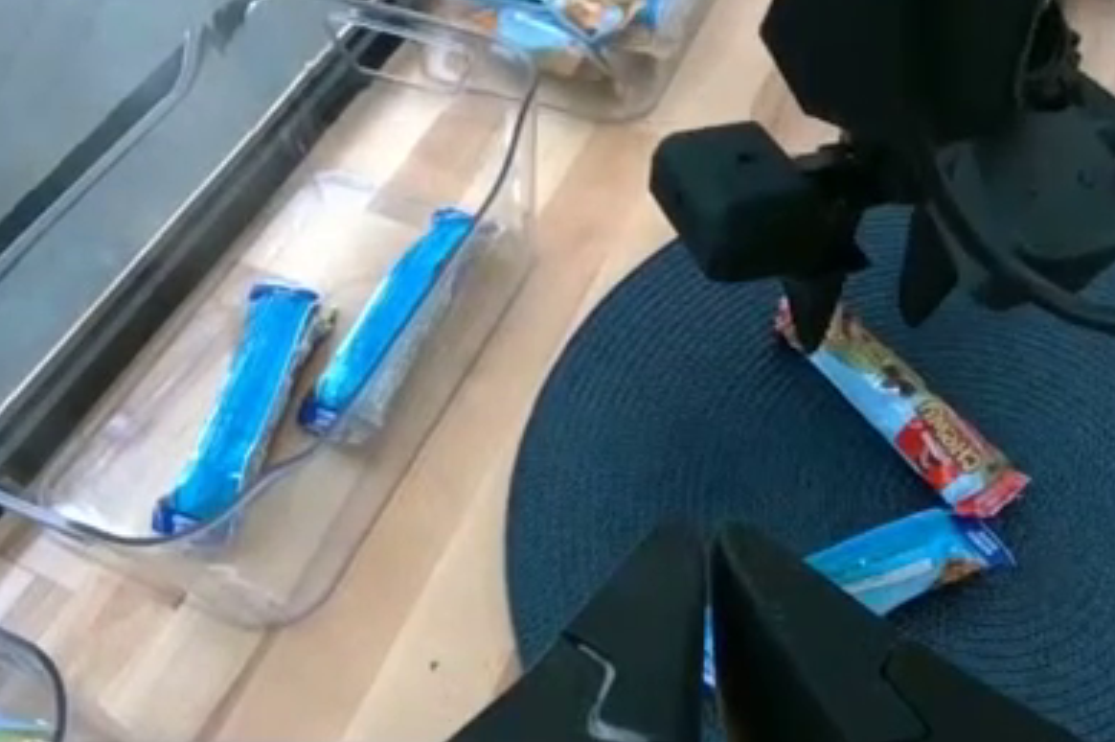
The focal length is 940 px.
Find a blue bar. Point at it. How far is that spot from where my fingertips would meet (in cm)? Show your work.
Where the fingertips would meet: at (706, 557), depth ≈ 11.0 cm
Blue bar: at (909, 562), depth ≈ 34.5 cm
Forward = object depth - fingertip depth = 34.5 - 11.0 = 23.5 cm
Right of the fingertips ≈ 9.7 cm
Down from the fingertips ≈ 4.3 cm
Straight-line distance = sqrt(forward^2 + right^2 + down^2) = sqrt(23.5^2 + 9.7^2 + 4.3^2) = 25.8 cm
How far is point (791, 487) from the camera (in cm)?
38.9
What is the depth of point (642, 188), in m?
0.490
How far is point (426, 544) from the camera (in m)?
0.382
